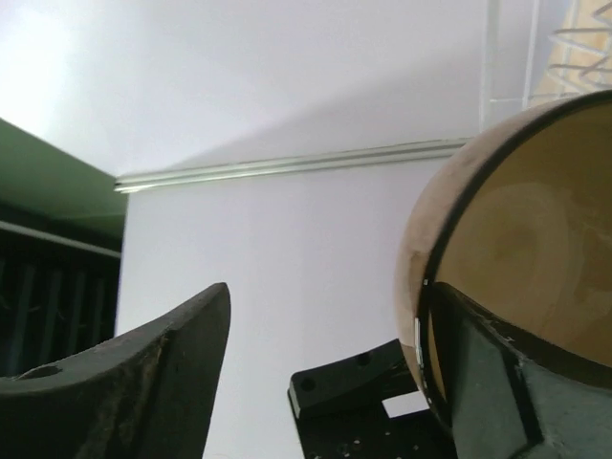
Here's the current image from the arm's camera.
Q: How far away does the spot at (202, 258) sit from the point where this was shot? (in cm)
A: 99.3 centimetres
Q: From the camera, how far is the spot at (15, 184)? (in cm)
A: 187.8 centimetres
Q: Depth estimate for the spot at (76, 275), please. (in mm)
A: 2497 millimetres
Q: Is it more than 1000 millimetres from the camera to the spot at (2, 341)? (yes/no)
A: Yes
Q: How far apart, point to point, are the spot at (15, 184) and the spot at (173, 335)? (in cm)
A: 216.5 centimetres
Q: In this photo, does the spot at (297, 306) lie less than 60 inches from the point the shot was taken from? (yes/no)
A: Yes
